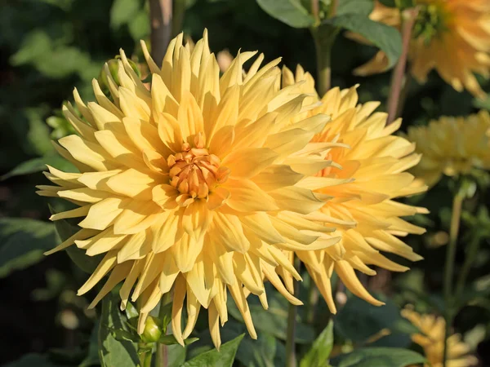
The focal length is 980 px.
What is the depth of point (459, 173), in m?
0.71
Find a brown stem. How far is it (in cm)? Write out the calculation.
Position in the image: (401, 63)
Opposite edges: (388, 124), (412, 8)
Apparent span = √((412 - 388)² + (124 - 8)²) = 118 px
Real span ≈ 7.7 cm
Distance from the camera = focal length × real span / apparent span = 980 × 7.7 / 118 = 63.9 cm
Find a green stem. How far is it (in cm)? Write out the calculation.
Position in the image: (323, 55)
Opposite edges: (322, 95), (324, 24)
Apparent span = √((324 - 322)² + (95 - 24)²) = 71 px
Real span ≈ 4.3 cm
Distance from the camera = focal length × real span / apparent span = 980 × 4.3 / 71 = 59.4 cm
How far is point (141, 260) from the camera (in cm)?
46.4
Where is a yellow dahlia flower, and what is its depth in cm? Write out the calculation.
Position in the image: (193, 184)
Opposite edges: (171, 42), (218, 346)
Apparent span = √((218 - 171)² + (346 - 42)²) = 308 px
Real span ≈ 14.5 cm
Distance from the camera = focal length × real span / apparent span = 980 × 14.5 / 308 = 46.1 cm
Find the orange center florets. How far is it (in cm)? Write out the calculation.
Position in the image: (196, 170)
Opposite edges: (175, 154), (216, 185)
Apparent span = √((216 - 175)² + (185 - 154)²) = 51 px
Real span ≈ 2.5 cm
Distance from the camera = focal length × real span / apparent span = 980 × 2.5 / 51 = 48.0 cm
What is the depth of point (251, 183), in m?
0.46
